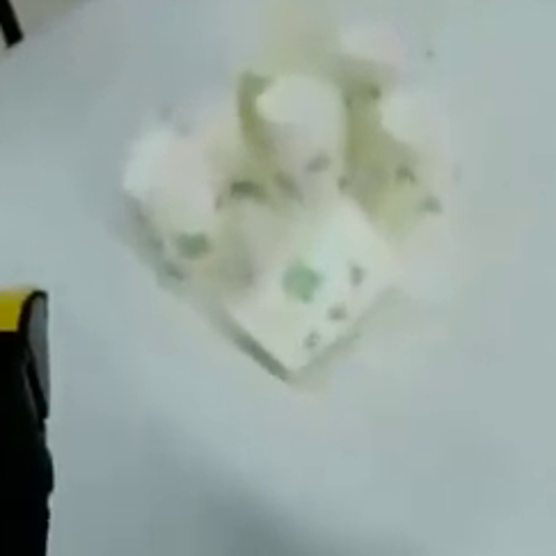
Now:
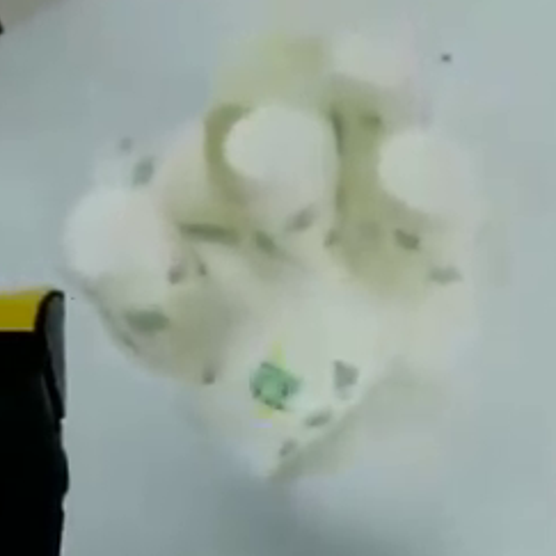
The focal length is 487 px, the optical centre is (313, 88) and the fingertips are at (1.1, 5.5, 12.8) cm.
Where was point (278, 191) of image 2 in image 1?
[300, 132]
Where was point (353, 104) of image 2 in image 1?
[357, 80]
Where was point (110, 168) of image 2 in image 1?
[155, 127]
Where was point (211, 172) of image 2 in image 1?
[244, 125]
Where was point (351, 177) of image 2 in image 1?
[357, 136]
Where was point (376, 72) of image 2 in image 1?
[377, 51]
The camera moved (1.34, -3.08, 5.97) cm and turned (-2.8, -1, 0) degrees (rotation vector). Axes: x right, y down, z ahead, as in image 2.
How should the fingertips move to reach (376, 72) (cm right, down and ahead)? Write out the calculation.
Match in image 1: (377, 51)
Lens distortion: small
Without the rotation = (377, 51) rotated by (2.8, 1, 0) degrees = (386, 27)
Shift in y = 27 - 72 = -45 px
Pixels from centre = 27 - 88 = -61 px
Depth = (focal length * move down - pixels from centre * move ahead) / shift = (487 * (-3.08) - (-61) * 5.97) / (-45) = (-1499.96 - (-364.17)) / (-45) = -1135.79 / (-45) = 25.2 cm
Right of the camera = (x - centre x) * depth / focal length = (376 - 313) * 25.2 / 487 = 3.3 cm
Down from the camera = (y - centre y) * depth / focal length = (72 - 88) * 25.2 / 487 = -0.8 cm
From the fingertips = (right, down, depth) - fingertips = (3.3, -0.8, 25.2) - (1.1, 5.5, 12.8) = (2.2, -6.3, 12.4) cm
Between the fingers? no
